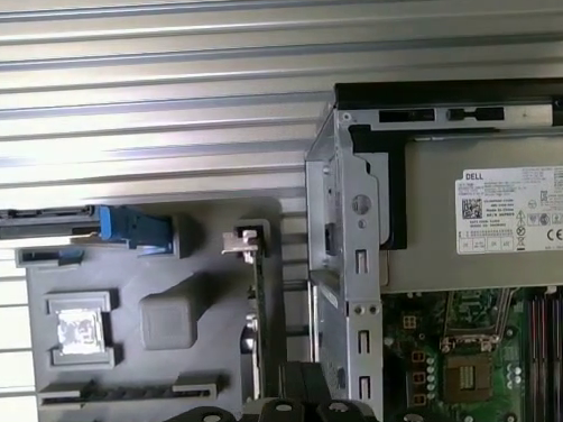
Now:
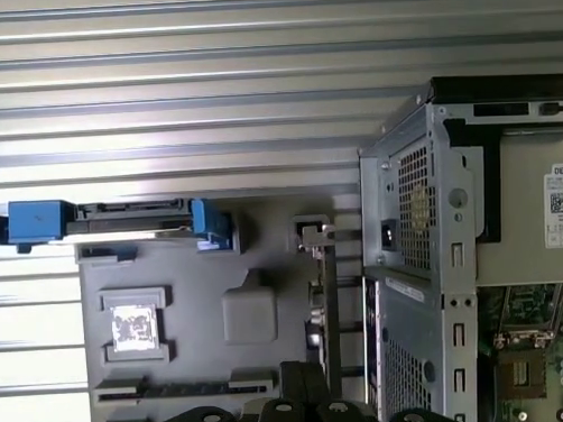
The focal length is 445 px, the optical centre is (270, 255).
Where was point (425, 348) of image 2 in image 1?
[340, 354]
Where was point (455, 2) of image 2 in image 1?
[402, 6]
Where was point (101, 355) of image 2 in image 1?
[47, 358]
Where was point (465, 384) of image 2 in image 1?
[371, 391]
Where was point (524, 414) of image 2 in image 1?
[470, 418]
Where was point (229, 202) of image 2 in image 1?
[171, 206]
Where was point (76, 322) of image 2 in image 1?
[23, 326]
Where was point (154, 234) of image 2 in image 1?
[69, 240]
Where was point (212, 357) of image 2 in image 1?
[158, 360]
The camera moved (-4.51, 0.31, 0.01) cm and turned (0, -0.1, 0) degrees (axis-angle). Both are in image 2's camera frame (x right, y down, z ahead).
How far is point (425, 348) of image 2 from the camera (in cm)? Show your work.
Same point in image 1: (340, 354)
Lens distortion: small
Corrected for the turn = (340, 354) rotated by (0, 0.1, 0) degrees = (341, 354)
Disparity in x = 341 − 425 = -84 px
Pixels from centre = 341 − 270 = 71 px
Depth = (focal length × move right − pixels from centre × move ahead) / disparity = (445 × (-4.51) − 71 × 0.01) / (-84) = (-2006.95 − 0.71) / (-84) = -2007.66 / (-84) = 23.9 cm
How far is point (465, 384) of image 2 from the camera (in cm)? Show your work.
Same point in image 1: (371, 391)
Lens distortion: small
Corrected for the turn = (371, 391) rotated by (0, 0.1, 0) degrees = (372, 391)
Disparity in x = 372 − 465 = -93 px
Pixels from centre = 372 − 270 = 102 px
Depth = (focal length × move right − pixels from centre × move ahead) / disparity = (445 × (-4.51) − 102 × 0.01) / (-93) = (-2006.95 − 1.02) / (-93) = -2007.97 / (-93) = 21.6 cm
